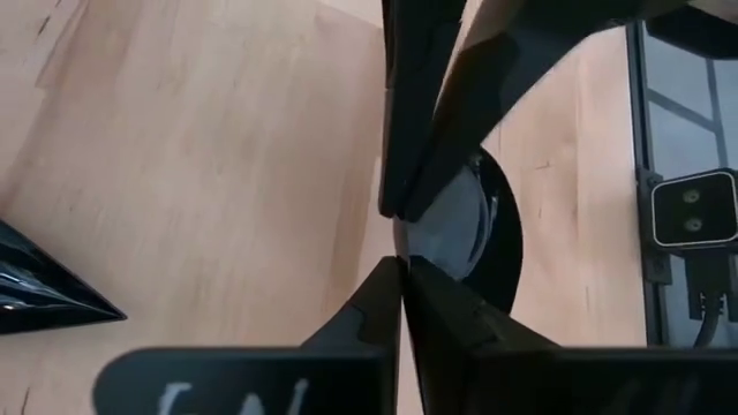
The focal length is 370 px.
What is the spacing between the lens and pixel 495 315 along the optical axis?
2.67 inches

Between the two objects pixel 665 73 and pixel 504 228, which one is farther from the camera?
pixel 665 73

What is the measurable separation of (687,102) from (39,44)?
437 millimetres

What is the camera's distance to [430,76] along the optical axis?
8.3 centimetres

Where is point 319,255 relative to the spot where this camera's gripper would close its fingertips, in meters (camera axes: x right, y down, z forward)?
(-0.034, 0.001, 0.062)

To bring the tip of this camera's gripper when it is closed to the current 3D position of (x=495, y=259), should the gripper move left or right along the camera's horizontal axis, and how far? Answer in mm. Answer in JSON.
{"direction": "right", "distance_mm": 28}

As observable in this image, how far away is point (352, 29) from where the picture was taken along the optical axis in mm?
207

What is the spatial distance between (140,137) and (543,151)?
0.736 feet

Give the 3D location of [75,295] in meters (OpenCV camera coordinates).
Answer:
(-0.094, 0.027, 0.117)

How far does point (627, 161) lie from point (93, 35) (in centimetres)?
32.7

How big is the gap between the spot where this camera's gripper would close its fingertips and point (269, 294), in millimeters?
76

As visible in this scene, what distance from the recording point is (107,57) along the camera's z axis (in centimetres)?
15.8

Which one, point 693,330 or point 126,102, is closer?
point 126,102

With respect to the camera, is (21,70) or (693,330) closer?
(21,70)

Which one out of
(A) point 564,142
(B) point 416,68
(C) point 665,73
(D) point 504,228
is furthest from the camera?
(C) point 665,73

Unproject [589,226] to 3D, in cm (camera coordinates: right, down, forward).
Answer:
(14.0, 1.0, 23.9)

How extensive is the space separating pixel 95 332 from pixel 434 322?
132 mm

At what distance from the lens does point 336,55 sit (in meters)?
0.200

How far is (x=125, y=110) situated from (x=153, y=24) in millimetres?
44

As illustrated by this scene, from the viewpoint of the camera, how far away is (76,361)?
5.19 inches

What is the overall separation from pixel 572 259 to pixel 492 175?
0.142 m

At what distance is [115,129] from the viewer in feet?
0.503

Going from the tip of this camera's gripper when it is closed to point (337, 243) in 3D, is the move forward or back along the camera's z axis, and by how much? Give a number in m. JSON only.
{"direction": "forward", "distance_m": 0.067}

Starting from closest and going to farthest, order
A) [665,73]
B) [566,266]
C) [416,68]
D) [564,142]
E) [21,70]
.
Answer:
[416,68]
[21,70]
[566,266]
[564,142]
[665,73]

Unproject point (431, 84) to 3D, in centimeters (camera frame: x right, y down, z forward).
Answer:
(1.4, -2.9, 8.4)

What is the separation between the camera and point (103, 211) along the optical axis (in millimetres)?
145

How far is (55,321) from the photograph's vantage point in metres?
0.116
